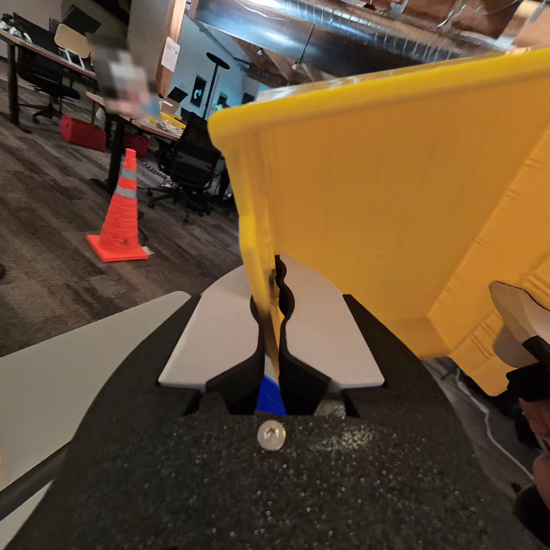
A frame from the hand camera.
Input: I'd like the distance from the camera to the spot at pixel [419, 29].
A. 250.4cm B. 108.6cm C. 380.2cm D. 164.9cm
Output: A
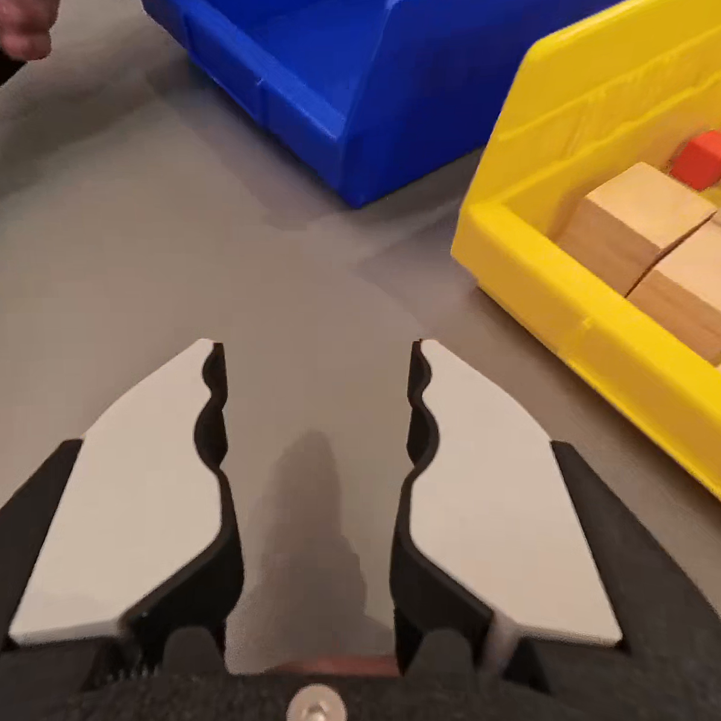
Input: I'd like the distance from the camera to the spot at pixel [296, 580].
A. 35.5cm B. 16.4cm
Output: B
